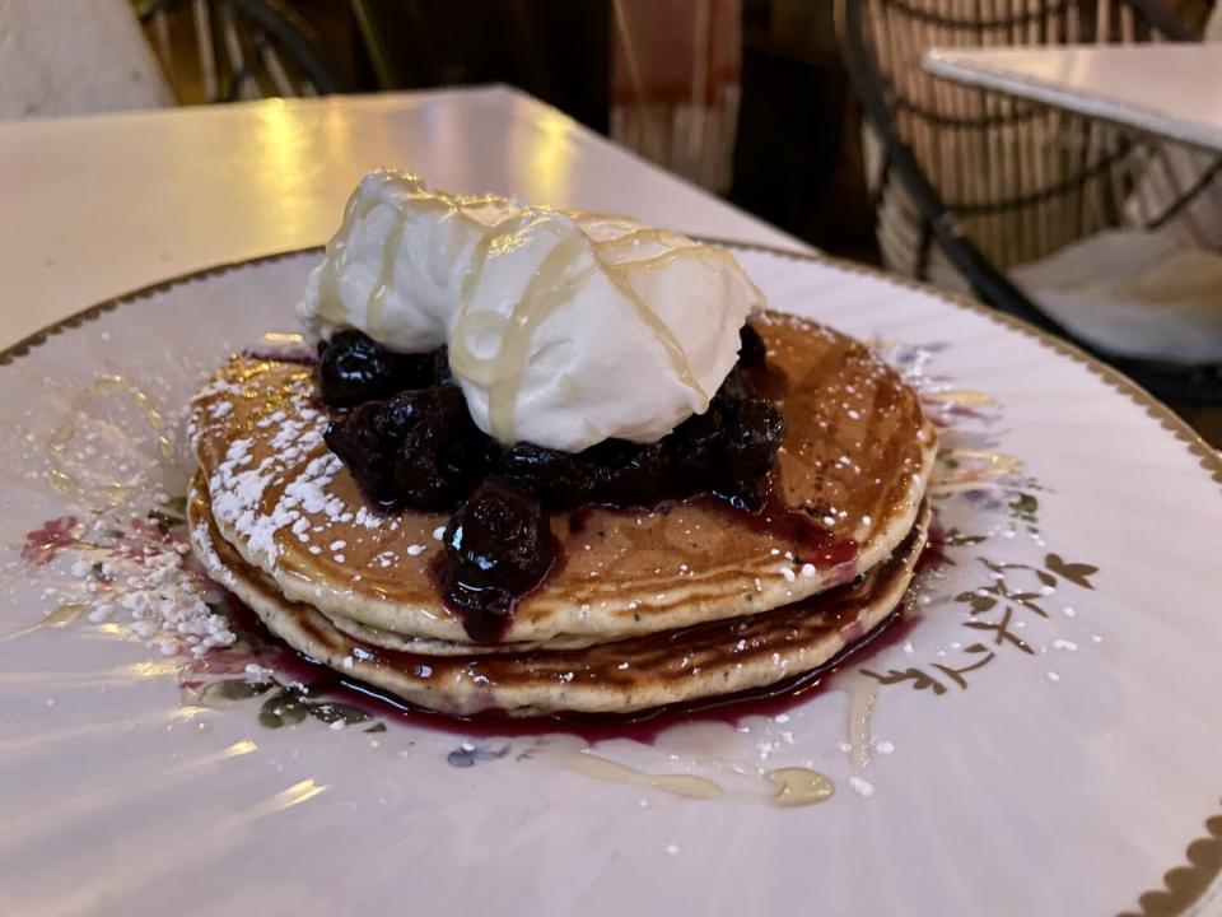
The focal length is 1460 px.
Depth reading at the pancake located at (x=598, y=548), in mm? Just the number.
269
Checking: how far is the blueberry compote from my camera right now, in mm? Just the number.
263
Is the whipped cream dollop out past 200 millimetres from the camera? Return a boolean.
true
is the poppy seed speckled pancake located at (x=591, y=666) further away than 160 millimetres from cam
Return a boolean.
true
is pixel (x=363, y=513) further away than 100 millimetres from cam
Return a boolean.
true
